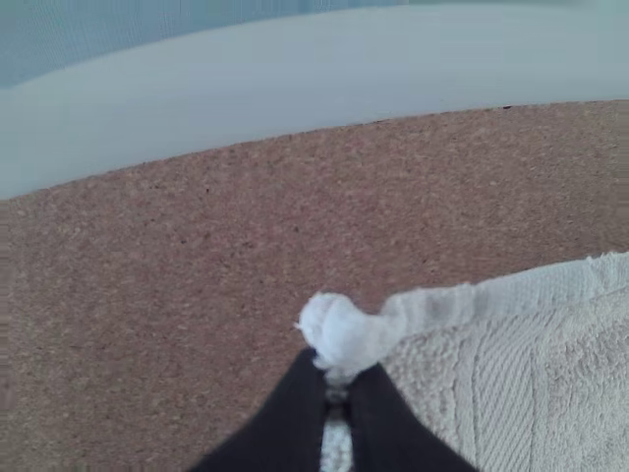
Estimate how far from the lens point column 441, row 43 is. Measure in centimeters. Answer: Roughly 19.1 centimeters
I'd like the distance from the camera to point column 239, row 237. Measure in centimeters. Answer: Roughly 16.3 centimeters
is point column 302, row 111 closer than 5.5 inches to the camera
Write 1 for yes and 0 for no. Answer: 0
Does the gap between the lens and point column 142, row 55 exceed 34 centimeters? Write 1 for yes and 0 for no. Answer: 0
